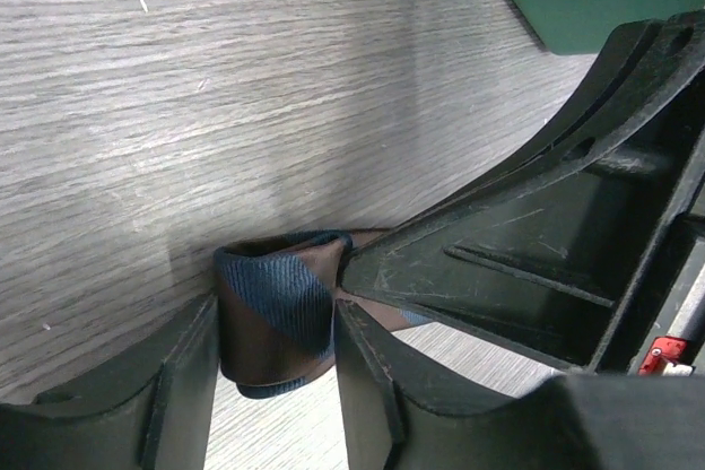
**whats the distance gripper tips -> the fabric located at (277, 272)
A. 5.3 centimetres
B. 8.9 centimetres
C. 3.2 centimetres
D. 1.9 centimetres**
D. 1.9 centimetres

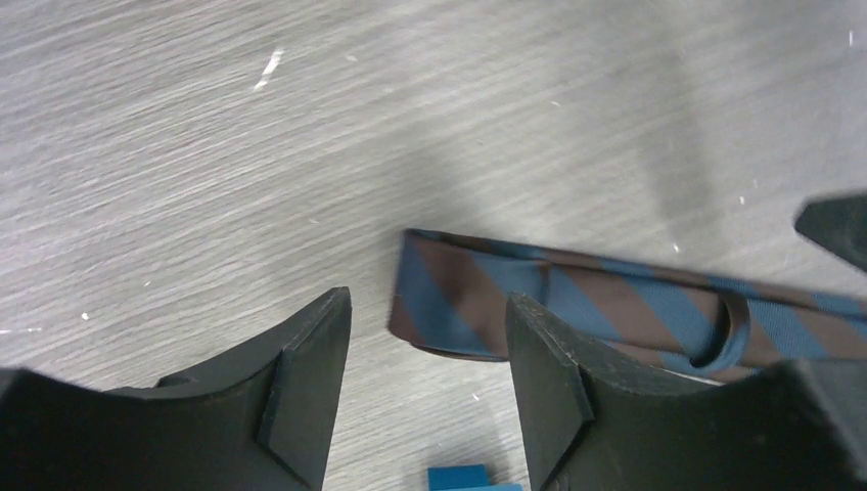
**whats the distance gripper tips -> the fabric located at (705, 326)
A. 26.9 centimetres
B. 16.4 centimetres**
B. 16.4 centimetres

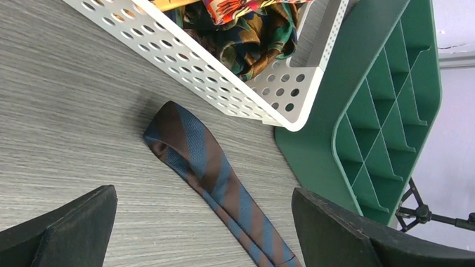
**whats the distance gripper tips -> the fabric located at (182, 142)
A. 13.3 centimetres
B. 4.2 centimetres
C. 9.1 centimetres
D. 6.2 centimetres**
C. 9.1 centimetres

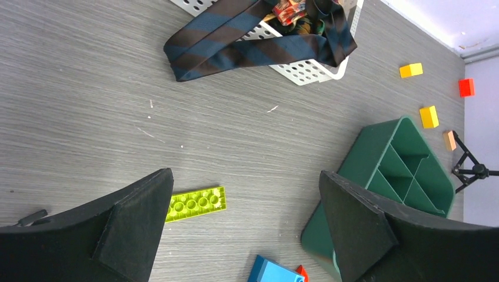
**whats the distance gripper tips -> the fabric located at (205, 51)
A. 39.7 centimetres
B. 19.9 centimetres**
B. 19.9 centimetres

